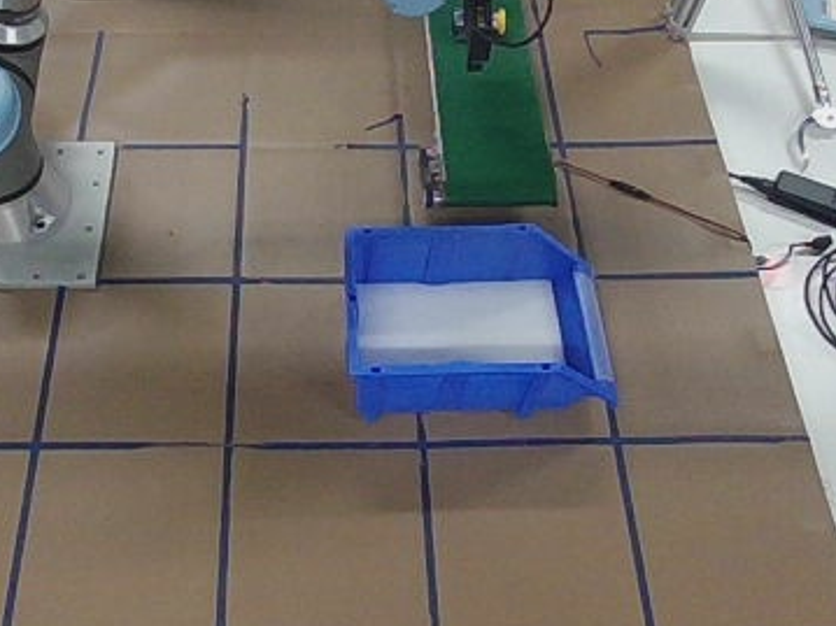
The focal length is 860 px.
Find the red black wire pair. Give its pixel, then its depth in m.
(634, 194), 1.247 m
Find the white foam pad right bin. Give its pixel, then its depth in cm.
(401, 322), 111.4 cm
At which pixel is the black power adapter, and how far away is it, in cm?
(799, 189), 132.4 cm
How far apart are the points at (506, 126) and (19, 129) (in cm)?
65.7
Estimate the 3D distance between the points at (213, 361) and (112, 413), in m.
0.14
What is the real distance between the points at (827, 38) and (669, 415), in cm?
85.5
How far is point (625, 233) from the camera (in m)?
1.22
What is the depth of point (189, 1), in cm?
145.7
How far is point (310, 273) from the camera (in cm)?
118.9
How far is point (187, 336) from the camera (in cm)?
114.3
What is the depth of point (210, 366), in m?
1.12
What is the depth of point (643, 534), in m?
1.00
